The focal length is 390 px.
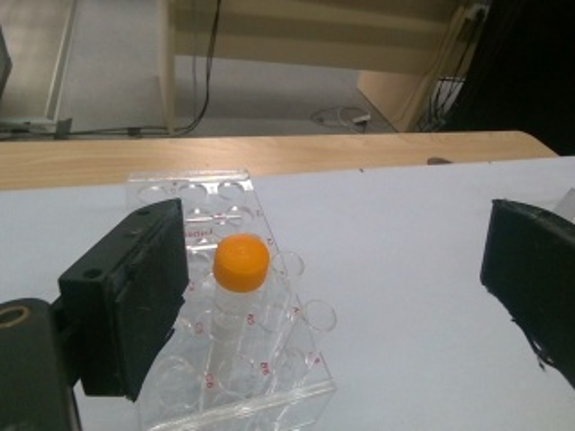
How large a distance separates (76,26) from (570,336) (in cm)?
273.1

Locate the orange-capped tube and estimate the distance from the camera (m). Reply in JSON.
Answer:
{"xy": [239, 264], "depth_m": 0.143}

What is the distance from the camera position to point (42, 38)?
6.660 ft

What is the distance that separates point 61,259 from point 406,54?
168.0cm

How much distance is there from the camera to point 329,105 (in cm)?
210.1

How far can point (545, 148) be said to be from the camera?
62.3 cm

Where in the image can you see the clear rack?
[274, 397]

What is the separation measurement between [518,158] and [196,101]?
4.916 feet

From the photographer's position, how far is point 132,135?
5.094 feet

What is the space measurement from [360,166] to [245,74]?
1886mm

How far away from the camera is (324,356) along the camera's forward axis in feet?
0.84

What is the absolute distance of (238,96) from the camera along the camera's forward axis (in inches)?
77.62

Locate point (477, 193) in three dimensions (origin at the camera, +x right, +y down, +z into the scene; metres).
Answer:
(0.218, -0.026, 0.443)

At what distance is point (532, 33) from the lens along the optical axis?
1224 millimetres

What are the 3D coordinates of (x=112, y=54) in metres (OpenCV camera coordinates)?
(-0.920, -0.845, 2.053)

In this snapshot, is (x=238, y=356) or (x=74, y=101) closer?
(x=238, y=356)

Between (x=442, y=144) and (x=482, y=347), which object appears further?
(x=442, y=144)

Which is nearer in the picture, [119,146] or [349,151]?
[119,146]

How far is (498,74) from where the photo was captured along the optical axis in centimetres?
133.6
